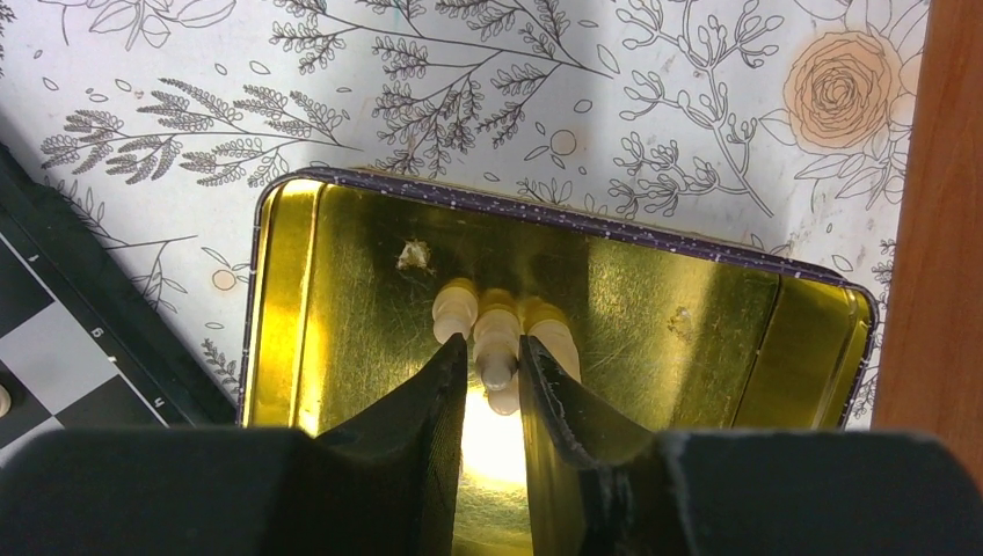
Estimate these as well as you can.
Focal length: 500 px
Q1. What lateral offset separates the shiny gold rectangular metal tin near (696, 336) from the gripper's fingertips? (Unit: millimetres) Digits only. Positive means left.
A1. -76

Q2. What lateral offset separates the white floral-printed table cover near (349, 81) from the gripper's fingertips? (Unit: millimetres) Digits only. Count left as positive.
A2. 49

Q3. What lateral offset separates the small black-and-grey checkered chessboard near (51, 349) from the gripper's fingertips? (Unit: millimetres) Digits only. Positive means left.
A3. 156

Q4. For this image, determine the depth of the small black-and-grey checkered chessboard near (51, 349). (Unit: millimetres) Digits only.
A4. 175

